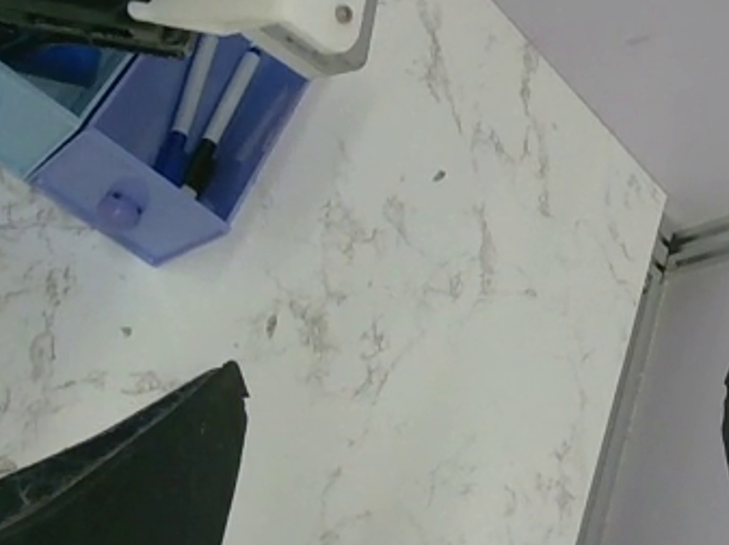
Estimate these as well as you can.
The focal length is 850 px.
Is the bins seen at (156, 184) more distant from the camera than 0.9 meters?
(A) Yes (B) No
B
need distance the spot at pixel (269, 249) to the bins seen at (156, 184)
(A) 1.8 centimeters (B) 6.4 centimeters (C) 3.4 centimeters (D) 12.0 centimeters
D
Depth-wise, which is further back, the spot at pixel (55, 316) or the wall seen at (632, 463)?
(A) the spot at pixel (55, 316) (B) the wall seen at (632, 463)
B
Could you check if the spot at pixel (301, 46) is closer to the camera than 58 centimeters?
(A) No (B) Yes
B
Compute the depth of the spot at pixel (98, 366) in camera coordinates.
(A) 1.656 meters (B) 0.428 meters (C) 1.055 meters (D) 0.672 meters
B
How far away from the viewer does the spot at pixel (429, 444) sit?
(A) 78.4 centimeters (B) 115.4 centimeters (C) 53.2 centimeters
C
